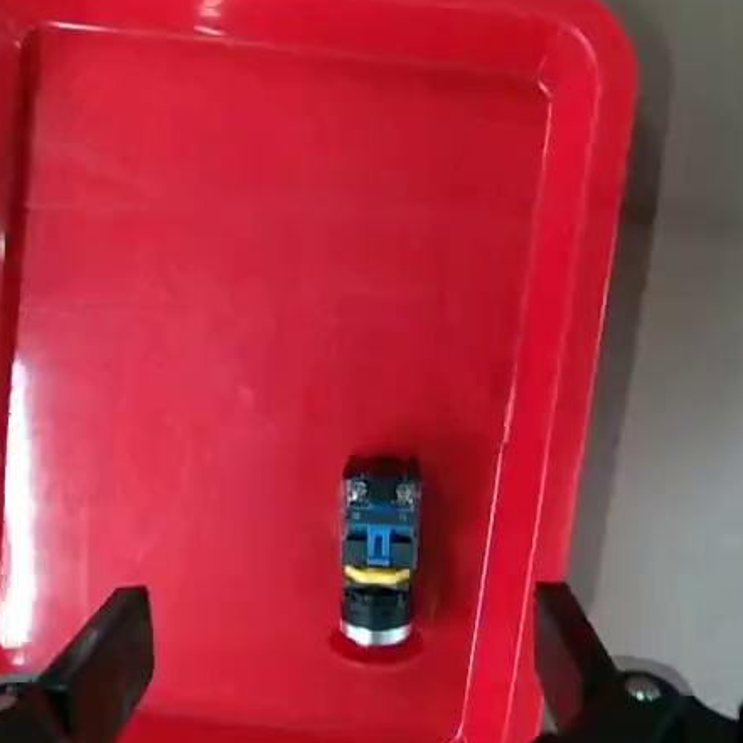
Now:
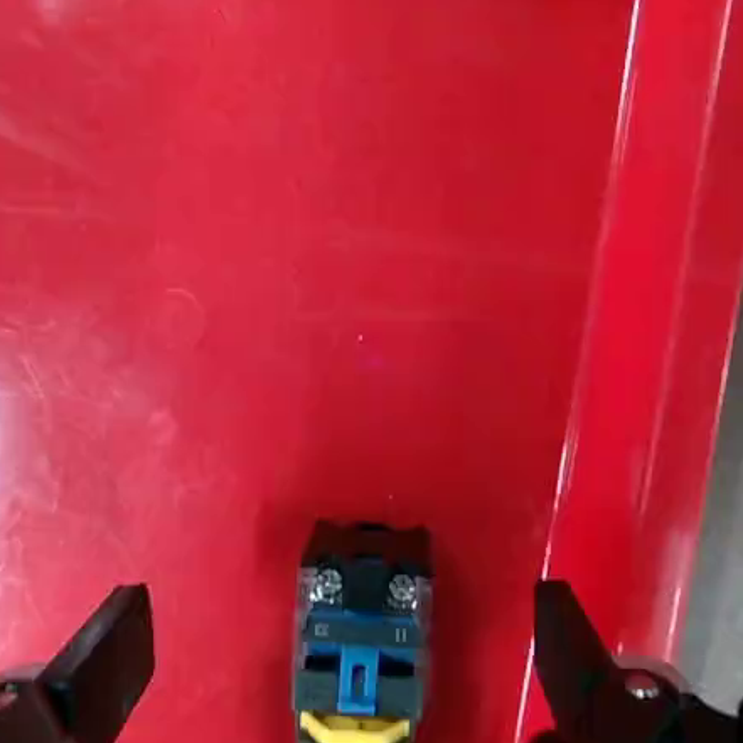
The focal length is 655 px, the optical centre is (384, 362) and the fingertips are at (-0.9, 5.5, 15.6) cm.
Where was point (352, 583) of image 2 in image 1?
[373, 487]
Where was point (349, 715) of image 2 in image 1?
[374, 565]
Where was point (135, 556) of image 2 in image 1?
[230, 482]
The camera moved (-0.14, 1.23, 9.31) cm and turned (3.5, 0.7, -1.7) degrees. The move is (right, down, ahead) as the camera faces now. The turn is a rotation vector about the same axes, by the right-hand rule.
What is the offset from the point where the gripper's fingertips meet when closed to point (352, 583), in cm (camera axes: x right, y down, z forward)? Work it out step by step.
Match in image 1: (373, 487)
Lens distortion: small
Corrected for the turn = (373, 487) rotated by (-3.5, -0.7, 1.7) degrees = (360, 529)
Disparity in y = 529 - 583 = -54 px
Pixels from centre = 529 - 362 = 167 px
Depth = (focal length * move down - pixels from centre * move ahead) / disparity = (655 * 1.23 - 167 * 9.31) / (-54) = (805.65 - 1554.77) / (-54) = -749.12 / (-54) = 13.9 cm
Right of the camera = (x - centre x) * depth / focal length = (352 - 384) * 13.9 / 655 = -0.7 cm
Down from the camera = (y - centre y) * depth / focal length = (583 - 362) * 13.9 / 655 = 4.7 cm
Offset = (right, down, depth) - fingertips = (-0.7, 4.7, 13.9) - (-0.9, 5.5, 15.6) = (0.2, -0.8, -1.7) cm
Between the fingers? yes
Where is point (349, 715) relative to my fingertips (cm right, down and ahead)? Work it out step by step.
Match in image 1: (374, 565)
Lens distortion: small
Corrected for the turn = (374, 565) rotated by (-3.5, -0.7, 1.7) degrees = (359, 609)
Disparity in y = 609 - 715 = -106 px
Pixels from centre = 609 - 362 = 247 px
Depth = (focal length * move down - pixels from centre * move ahead) / disparity = (655 * 1.23 - 247 * 9.31) / (-106) = (805.65 - 2299.57) / (-106) = -1493.92 / (-106) = 14.1 cm
Right of the camera = (x - centre x) * depth / focal length = (349 - 384) * 14.1 / 655 = -0.8 cm
Down from the camera = (y - centre y) * depth / focal length = (715 - 362) * 14.1 / 655 = 7.6 cm
Offset = (right, down, depth) - fingertips = (-0.8, 7.6, 14.1) - (-0.9, 5.5, 15.6) = (0.1, 2.1, -1.5) cm
Between the fingers? no
